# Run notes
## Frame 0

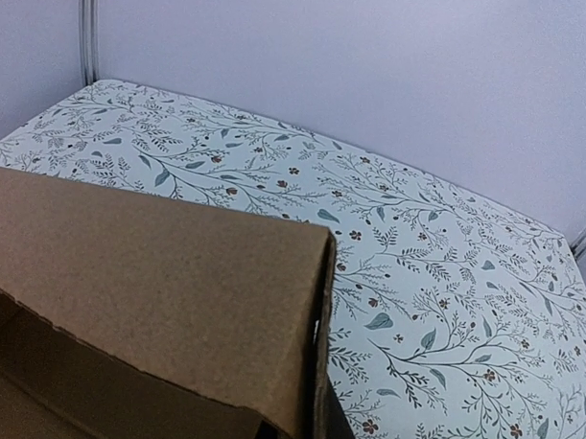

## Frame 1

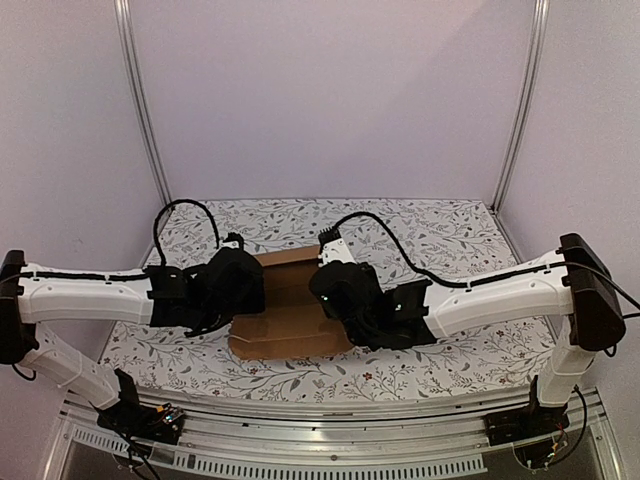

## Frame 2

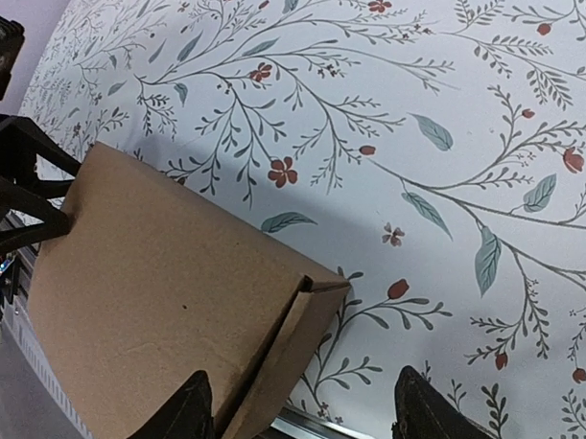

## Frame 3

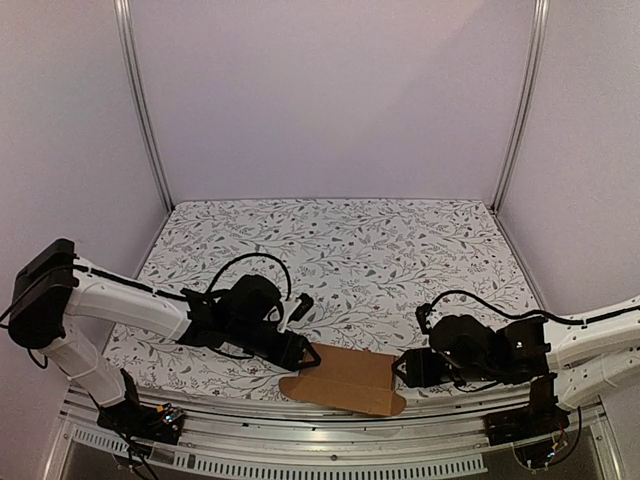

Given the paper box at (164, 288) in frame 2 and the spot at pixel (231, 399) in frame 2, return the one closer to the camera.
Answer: spot at pixel (231, 399) in frame 2
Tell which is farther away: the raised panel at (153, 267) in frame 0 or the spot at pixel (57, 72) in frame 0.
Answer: spot at pixel (57, 72) in frame 0
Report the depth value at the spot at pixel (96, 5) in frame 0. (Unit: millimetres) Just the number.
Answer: 510
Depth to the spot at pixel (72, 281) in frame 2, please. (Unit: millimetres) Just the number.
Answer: 160
